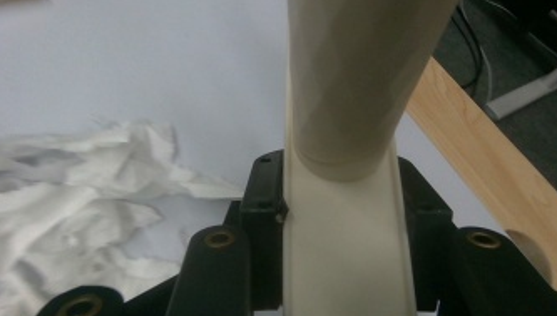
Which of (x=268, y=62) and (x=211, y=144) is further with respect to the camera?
(x=268, y=62)

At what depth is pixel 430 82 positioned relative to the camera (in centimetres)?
33.0

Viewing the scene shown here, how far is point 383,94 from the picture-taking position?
0.200 feet

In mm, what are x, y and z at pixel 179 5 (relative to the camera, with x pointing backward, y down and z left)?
(-281, -116, 75)

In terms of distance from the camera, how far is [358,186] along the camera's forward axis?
8.5 centimetres

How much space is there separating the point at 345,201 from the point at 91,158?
16.0 centimetres

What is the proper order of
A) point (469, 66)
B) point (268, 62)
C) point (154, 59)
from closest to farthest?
point (154, 59) → point (268, 62) → point (469, 66)

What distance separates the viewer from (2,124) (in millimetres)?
205

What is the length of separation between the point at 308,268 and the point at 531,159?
54.98 inches

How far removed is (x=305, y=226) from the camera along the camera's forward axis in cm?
8.1

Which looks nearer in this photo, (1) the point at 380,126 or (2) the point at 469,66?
(1) the point at 380,126

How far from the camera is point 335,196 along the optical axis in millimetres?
84

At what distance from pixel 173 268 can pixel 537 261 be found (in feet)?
0.845

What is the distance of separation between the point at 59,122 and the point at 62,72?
0.037 meters

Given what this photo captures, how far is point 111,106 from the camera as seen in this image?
0.741 feet

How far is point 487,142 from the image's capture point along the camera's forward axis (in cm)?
30.8

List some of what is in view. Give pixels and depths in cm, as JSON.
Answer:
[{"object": "brush handle", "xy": [350, 239], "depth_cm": 7.8}]

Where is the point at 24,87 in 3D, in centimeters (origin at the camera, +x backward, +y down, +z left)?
(-22.0, -4.1, 15.0)
